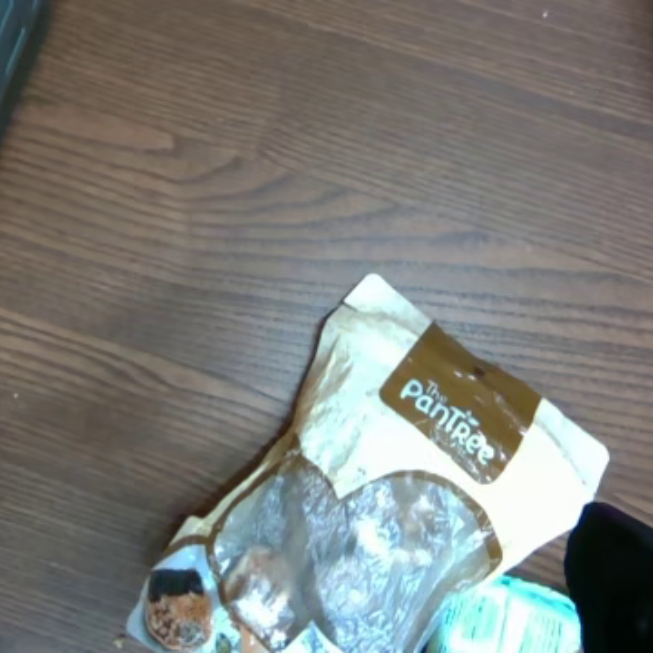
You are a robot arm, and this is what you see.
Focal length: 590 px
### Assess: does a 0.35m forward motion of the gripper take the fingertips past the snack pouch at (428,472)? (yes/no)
yes

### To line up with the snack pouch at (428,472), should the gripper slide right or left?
right

